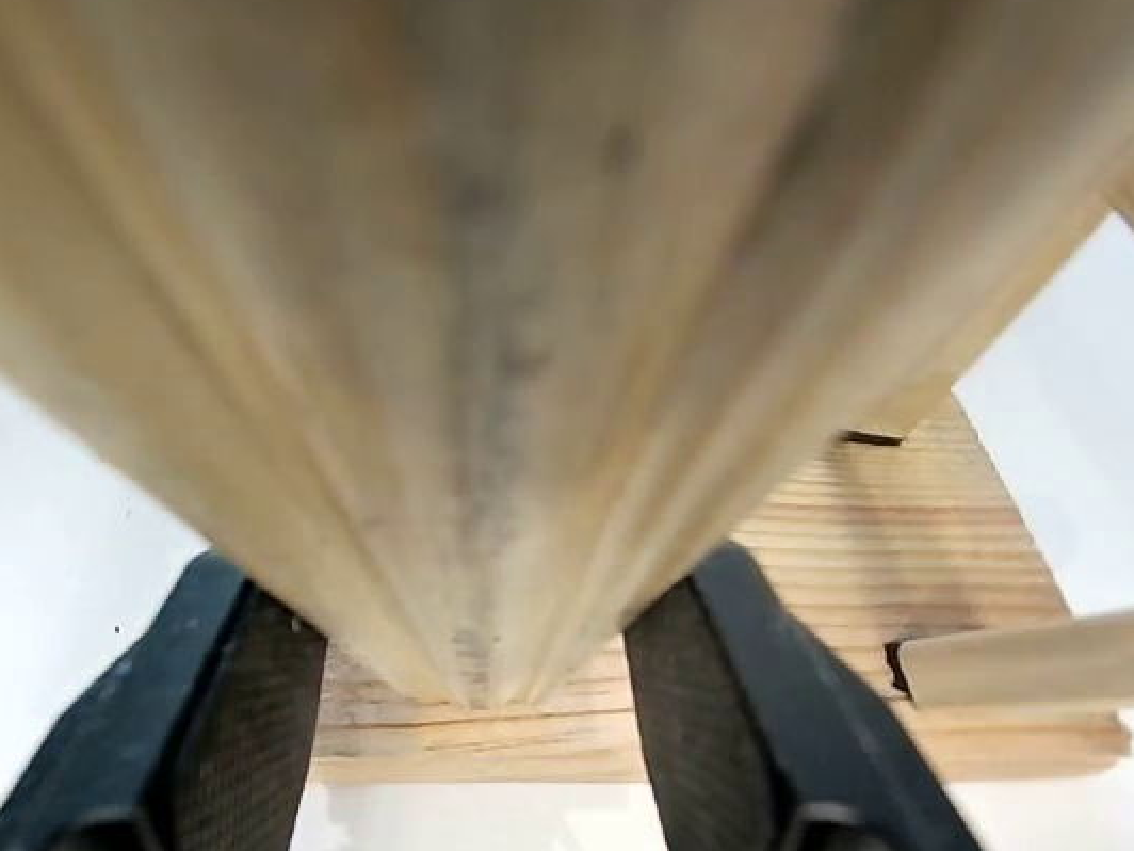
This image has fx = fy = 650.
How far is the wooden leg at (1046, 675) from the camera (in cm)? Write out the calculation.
Physical size: about 1.8 cm
Edge pixels: (1041, 625), (1050, 708)
Size in pixels = sqrt((1050 - 1041)^2 + (708 - 625)^2) = 83 px
Depth = focal length * physical size / size in pixels = 650 * 1.8 / 83 = 14.1 cm
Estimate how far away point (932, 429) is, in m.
0.230
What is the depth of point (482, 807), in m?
0.172
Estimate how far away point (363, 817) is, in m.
0.169
